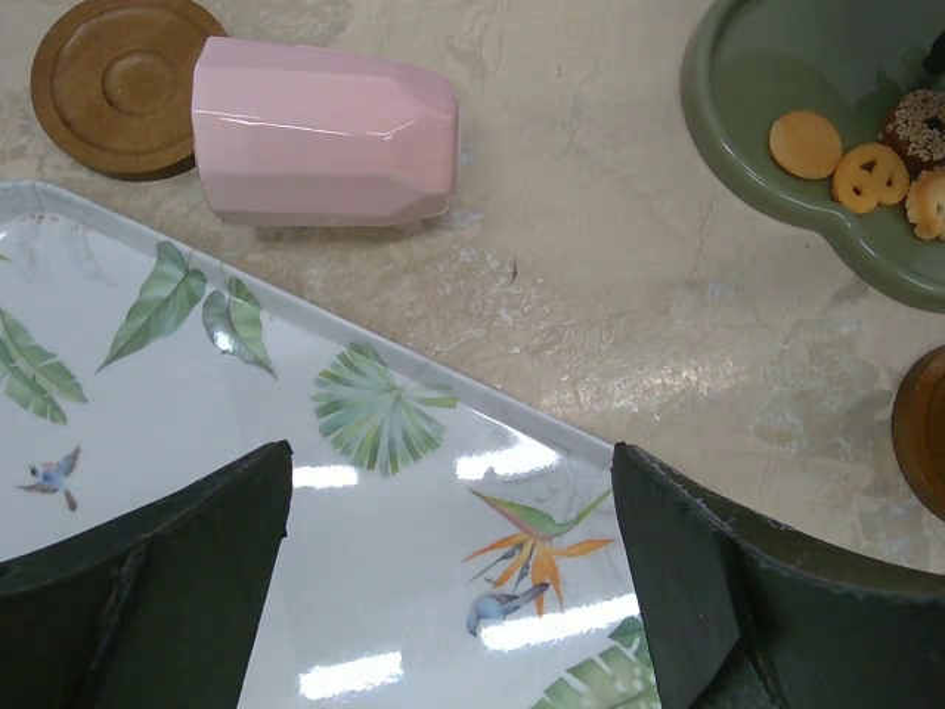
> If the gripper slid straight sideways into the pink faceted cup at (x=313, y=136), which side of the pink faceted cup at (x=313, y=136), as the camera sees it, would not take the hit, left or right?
Left
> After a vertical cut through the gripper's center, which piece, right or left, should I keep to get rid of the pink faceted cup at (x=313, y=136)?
Right
